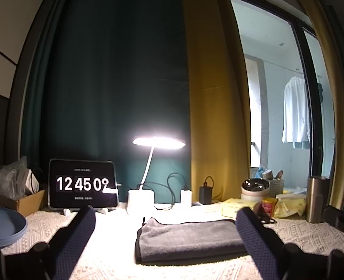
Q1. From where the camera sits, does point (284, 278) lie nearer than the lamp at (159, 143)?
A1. yes

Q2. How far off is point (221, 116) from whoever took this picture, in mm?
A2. about 732 millimetres

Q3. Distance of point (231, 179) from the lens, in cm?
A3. about 73.5 centimetres

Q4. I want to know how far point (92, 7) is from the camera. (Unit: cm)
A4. about 64.2 centimetres

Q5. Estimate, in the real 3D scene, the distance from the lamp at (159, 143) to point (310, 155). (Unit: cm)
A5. about 116.8 centimetres

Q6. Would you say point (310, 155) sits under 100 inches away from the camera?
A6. yes

